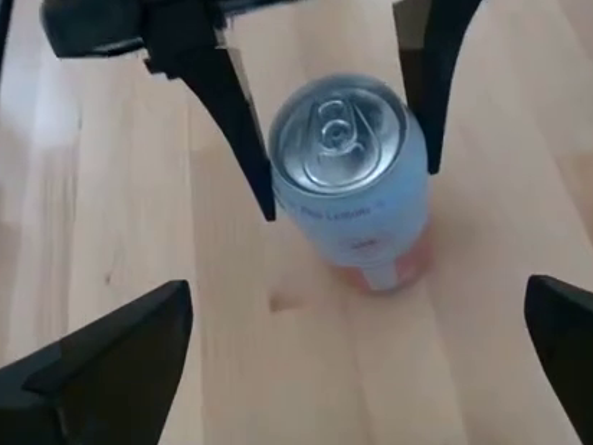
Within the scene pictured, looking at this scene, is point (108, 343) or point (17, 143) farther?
point (17, 143)

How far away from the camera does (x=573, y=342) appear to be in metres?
0.086

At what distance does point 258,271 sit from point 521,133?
18.8cm

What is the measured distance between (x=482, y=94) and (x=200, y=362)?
0.251m

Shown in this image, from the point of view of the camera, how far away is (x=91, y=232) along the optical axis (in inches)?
13.52

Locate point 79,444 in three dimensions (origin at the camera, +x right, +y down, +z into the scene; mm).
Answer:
(-30, 31, 66)

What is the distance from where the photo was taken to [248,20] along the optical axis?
0.392 m

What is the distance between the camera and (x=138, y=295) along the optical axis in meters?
0.313

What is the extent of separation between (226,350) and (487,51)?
266 mm

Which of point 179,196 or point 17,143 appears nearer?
point 179,196

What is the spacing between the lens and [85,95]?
0.405m

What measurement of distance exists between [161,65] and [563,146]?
0.242 meters

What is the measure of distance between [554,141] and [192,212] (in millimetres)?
240

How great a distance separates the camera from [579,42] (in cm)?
30.6

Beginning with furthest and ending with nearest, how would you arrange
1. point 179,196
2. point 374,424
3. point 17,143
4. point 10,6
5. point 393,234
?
point 10,6
point 17,143
point 179,196
point 374,424
point 393,234

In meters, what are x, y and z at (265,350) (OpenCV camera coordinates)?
(-0.018, 0.076, 0.276)

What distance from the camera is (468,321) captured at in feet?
0.831

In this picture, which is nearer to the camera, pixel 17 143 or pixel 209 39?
pixel 209 39

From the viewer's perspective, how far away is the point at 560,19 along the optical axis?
31.7 centimetres

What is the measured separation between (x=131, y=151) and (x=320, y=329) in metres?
0.205

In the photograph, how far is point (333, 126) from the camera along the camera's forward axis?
0.183m

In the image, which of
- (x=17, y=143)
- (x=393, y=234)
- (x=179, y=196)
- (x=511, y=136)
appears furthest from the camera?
(x=17, y=143)

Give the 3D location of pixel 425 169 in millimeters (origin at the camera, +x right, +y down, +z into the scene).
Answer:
(51, -21, 184)
